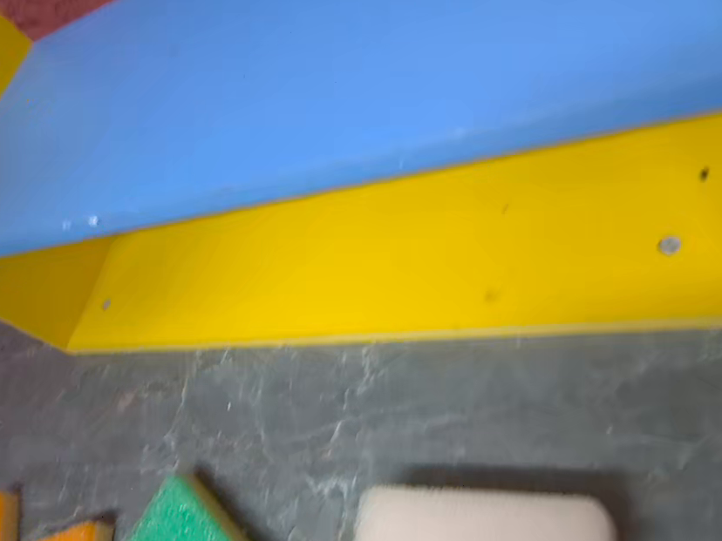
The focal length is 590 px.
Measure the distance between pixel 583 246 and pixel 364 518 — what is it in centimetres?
16.8

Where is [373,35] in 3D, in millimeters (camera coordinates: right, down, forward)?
(6, -92, 246)

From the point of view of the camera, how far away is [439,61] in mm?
216

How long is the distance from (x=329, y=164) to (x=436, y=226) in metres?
0.149

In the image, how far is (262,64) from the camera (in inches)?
11.10

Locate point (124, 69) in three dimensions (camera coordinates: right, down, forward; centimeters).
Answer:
(-14.5, -11.6, 36.7)

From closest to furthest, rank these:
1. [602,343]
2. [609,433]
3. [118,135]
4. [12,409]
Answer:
[609,433]
[602,343]
[118,135]
[12,409]

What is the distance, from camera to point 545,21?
0.650 ft

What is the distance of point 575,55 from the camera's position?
18.3 centimetres

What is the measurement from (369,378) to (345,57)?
17.3 centimetres

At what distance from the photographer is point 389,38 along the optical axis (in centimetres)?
24.0

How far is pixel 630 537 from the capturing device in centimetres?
24.0

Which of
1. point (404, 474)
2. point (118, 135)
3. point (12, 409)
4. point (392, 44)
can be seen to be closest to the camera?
point (392, 44)

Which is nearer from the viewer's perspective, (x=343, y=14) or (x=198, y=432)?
(x=343, y=14)

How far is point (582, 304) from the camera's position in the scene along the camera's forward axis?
28.7 centimetres

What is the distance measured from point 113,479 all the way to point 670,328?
0.364 metres

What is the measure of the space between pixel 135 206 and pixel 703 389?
0.267 meters

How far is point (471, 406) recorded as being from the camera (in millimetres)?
304

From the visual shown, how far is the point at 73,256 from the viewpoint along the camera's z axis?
506 millimetres

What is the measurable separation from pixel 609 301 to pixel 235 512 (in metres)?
0.238

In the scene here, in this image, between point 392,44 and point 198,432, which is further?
point 198,432

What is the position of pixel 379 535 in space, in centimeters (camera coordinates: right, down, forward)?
(0.9, 11.4, 27.2)

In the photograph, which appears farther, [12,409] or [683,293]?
[12,409]
